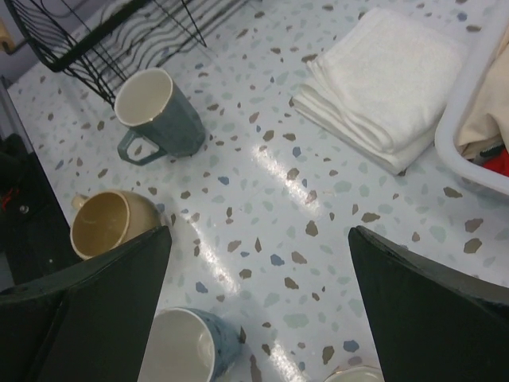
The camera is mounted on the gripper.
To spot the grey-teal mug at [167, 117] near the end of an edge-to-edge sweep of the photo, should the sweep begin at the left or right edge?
right
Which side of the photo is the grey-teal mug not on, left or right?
right
